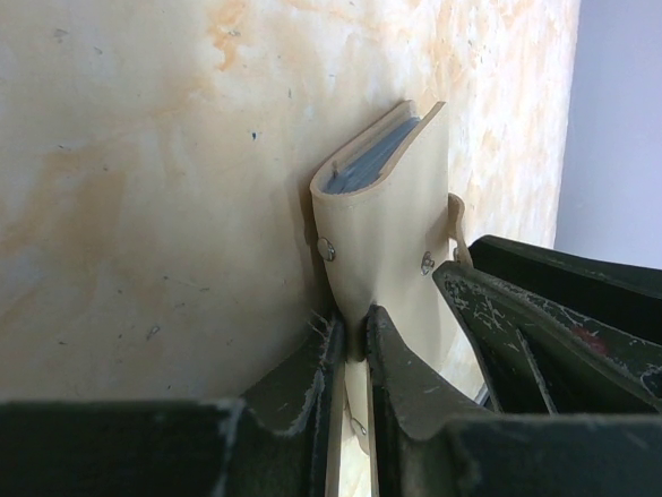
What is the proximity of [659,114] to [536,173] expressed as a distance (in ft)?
0.76

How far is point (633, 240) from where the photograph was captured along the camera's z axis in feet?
1.89

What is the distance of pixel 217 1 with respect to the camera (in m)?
0.10

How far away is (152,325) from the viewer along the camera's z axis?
9.6 centimetres

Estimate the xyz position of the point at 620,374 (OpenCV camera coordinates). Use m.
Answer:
(0.069, 0.030, 0.112)

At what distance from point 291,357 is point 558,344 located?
0.248 feet

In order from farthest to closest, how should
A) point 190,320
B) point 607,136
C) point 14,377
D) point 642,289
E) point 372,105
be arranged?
point 607,136, point 372,105, point 642,289, point 190,320, point 14,377

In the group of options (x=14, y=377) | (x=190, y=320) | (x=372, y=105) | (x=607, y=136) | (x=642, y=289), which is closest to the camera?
(x=14, y=377)

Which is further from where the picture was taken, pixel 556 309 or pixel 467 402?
pixel 556 309

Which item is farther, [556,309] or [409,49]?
[409,49]

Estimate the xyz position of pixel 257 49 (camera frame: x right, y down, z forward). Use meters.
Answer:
(-0.016, -0.044, 0.110)

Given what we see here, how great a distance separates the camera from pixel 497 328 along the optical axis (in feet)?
0.49

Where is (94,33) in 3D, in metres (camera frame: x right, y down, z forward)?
(-0.037, -0.034, 0.079)

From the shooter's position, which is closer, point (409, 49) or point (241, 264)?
point (241, 264)

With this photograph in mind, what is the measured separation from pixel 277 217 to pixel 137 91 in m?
0.05

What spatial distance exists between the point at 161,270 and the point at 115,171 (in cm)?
2.1

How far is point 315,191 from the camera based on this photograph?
120mm

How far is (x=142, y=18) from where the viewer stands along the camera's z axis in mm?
85

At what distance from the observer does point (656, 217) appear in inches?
21.91

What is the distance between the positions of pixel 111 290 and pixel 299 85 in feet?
0.22

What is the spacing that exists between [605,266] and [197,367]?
0.394 ft

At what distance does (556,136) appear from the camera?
476 millimetres

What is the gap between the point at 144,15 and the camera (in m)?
0.09
